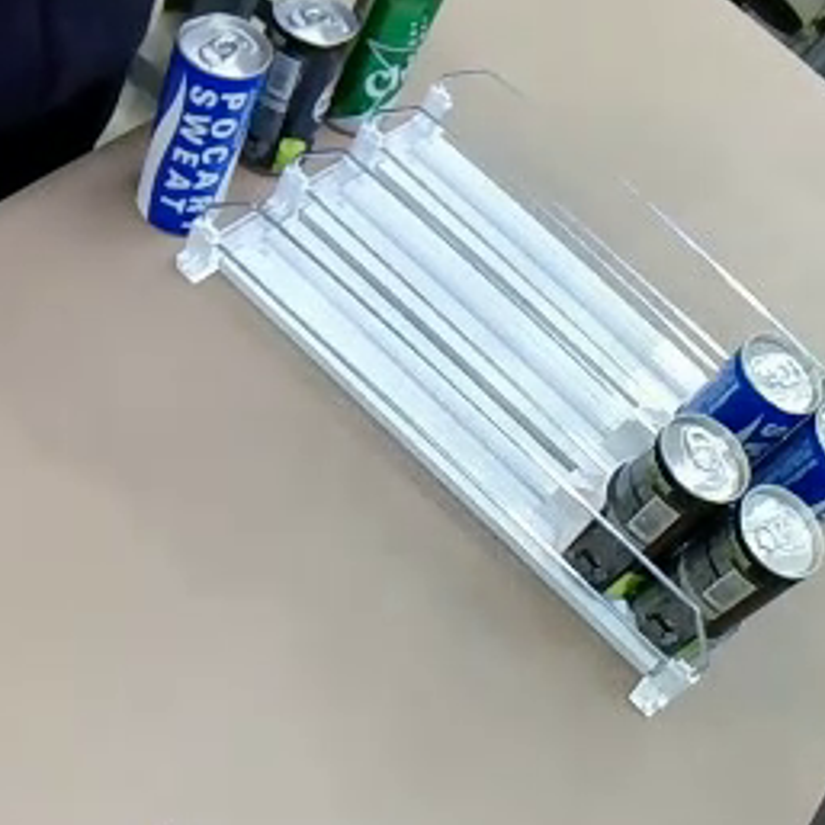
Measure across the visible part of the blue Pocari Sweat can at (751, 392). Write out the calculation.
Real size ~ 5.1 cm
Endpoints: (723, 364), (791, 432)
Size in the image = sqrt((791 - 723)**2 + (432 - 364)**2) = 96 px
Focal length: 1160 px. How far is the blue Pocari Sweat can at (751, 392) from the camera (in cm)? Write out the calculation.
Distance from the camera = focal length * real size / size in the image = 1160 * 5.1 / 96 = 61.6 cm
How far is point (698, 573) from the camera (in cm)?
59.2
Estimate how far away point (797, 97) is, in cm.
101.6
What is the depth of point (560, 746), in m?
0.611
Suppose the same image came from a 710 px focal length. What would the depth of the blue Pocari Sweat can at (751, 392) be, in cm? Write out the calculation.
Distance from the camera = focal length * real size / size in the image = 710 * 5.1 / 96 = 37.7 cm
